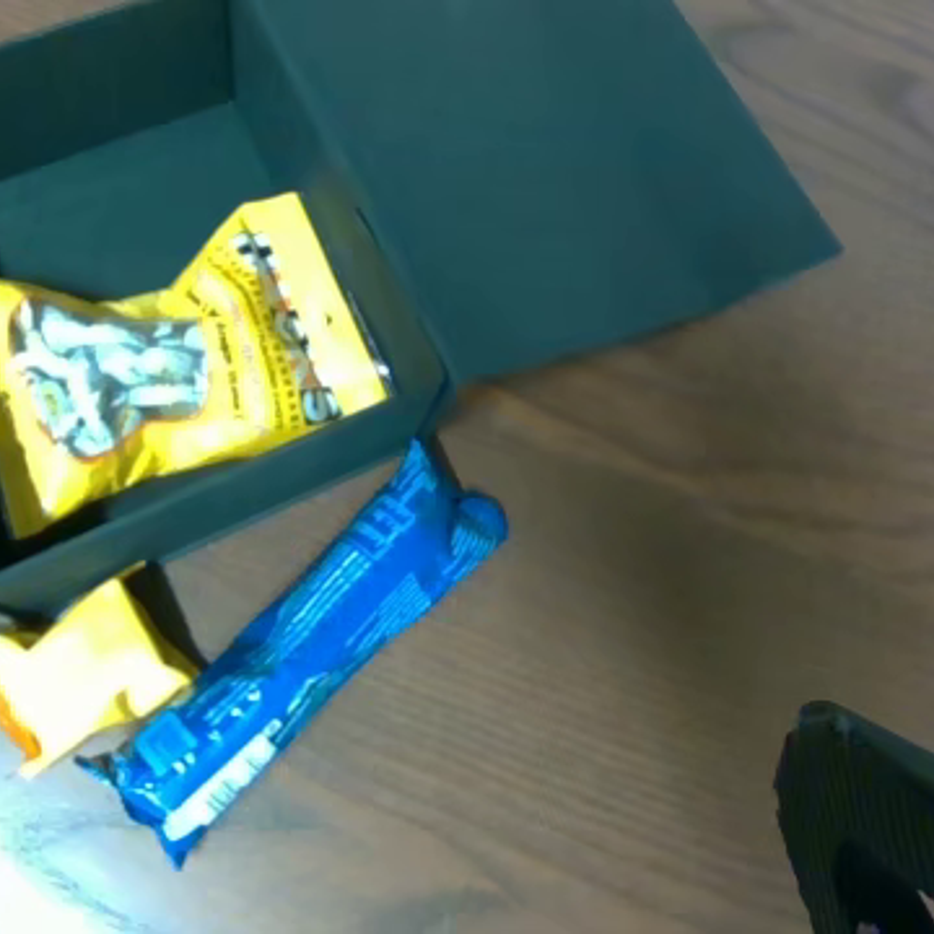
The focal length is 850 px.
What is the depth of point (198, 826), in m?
0.29
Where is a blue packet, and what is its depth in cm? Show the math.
Position in the image: (429, 530)
Edges: (131, 813), (464, 493)
Size in pixels = √((464 - 131)² + (813 - 493)²) = 462 px
Real size ≈ 17.2 cm
Distance from the camera = focal length × real size / size in pixels = 850 × 17.2 / 462 = 31.6 cm
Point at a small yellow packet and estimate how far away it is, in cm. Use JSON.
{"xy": [81, 678], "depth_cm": 30.5}
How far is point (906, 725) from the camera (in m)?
0.36
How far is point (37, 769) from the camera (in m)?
0.30
